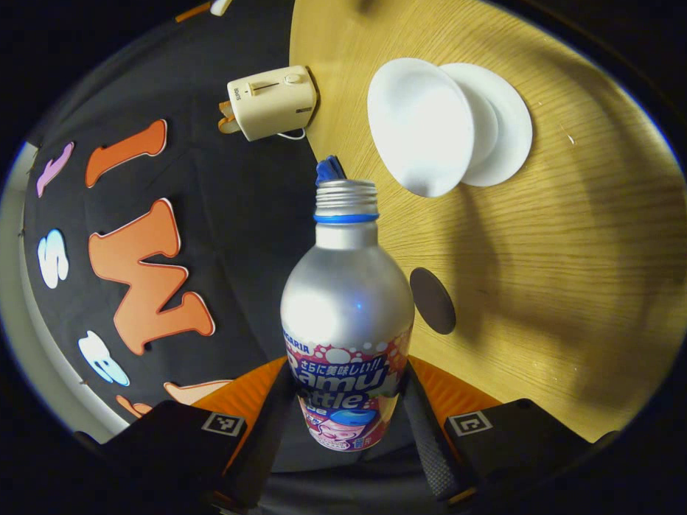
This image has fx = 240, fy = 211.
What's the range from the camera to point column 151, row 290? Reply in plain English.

Around 39.4 cm.

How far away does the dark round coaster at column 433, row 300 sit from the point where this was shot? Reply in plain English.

Roughly 25.6 cm from the viewpoint.

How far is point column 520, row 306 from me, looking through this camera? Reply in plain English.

The depth is 12.7 cm.

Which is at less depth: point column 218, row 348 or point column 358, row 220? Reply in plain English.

It's point column 358, row 220.

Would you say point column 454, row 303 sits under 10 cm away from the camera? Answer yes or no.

No

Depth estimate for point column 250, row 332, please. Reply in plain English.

The depth is 45.4 cm.

